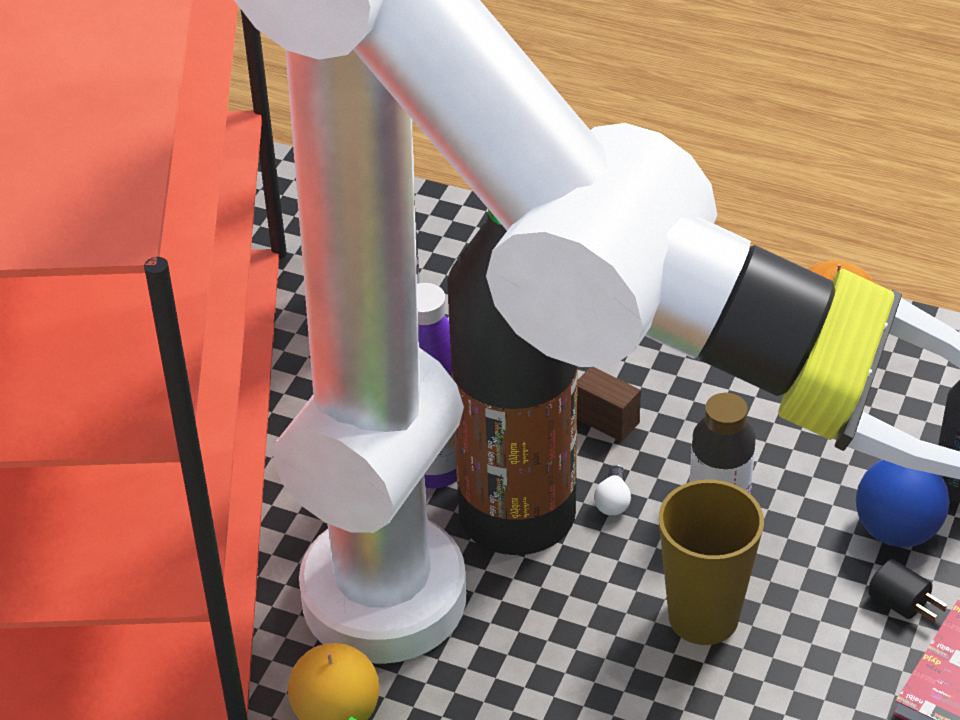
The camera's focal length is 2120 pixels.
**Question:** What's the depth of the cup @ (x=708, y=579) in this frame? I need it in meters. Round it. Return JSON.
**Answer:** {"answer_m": 1.4}

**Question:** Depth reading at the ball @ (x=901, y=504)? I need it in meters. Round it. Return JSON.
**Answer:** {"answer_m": 1.5}

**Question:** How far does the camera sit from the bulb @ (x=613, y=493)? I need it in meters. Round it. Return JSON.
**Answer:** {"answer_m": 1.6}

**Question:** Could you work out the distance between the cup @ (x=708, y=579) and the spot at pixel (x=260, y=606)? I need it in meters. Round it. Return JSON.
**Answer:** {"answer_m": 0.3}

